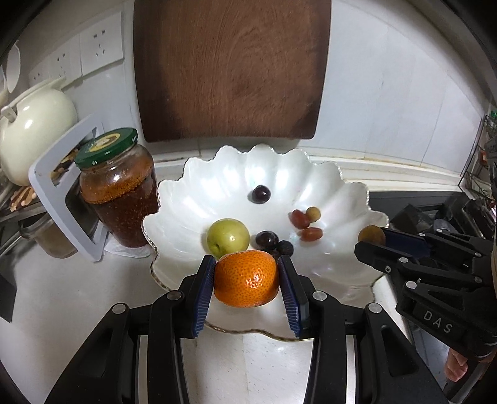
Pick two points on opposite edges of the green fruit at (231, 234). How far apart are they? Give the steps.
Real span ≈ 4.7 cm
Endpoints: (206, 243), (247, 230)
Span in the image = √((247 - 206)² + (243 - 230)²) = 43 px
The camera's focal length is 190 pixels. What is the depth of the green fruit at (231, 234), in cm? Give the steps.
Depth = focal length · real span / span in the image = 190 · 4.7 / 43 = 20.8 cm
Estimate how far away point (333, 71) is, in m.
0.23
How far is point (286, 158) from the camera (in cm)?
30.7
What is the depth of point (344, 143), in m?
0.33
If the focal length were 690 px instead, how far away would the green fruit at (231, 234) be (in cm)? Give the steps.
Depth = focal length · real span / span in the image = 690 · 4.7 / 43 = 75.4 cm
